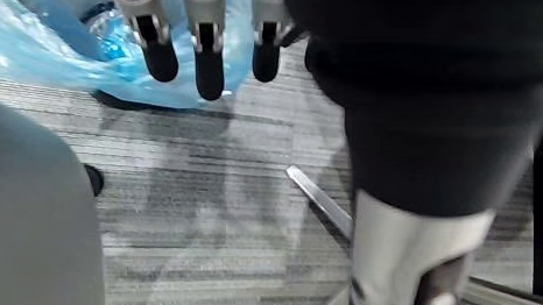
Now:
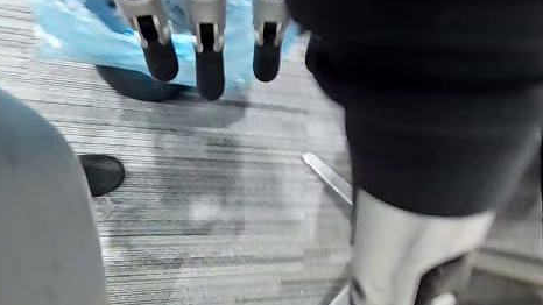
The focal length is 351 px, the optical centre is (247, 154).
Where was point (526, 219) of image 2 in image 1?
[516, 240]
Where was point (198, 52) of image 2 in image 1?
on the gripper
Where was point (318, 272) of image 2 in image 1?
[299, 290]
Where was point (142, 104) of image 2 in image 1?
[123, 113]
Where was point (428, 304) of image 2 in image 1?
on the gripper
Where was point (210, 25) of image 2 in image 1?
on the gripper
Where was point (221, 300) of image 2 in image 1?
out of view
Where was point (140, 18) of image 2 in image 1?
on the gripper
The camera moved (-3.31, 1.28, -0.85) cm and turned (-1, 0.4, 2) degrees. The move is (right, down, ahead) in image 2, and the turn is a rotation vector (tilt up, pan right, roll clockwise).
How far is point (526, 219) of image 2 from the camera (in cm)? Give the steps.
In image 1: (516, 240)
Lens distortion: small
Without the rotation = (516, 240) rotated by (1, -0.4, -2) degrees = (514, 224)
Shift in x = 514 − 526 = -12 px
Pixels from centre = 514 − 247 = 267 px
Depth = (focal length × move right − pixels from centre × move ahead) ÷ shift = (351 × (-3.31) − 267 × (-0.85)) ÷ (-12) = (-1161.81 − (-226.95)) ÷ (-12) = -934.86 ÷ (-12) = 77.9 cm
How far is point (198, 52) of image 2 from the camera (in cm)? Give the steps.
In image 1: it moves with the camera, so can't triangulate
Depth ≈ 15.2 cm
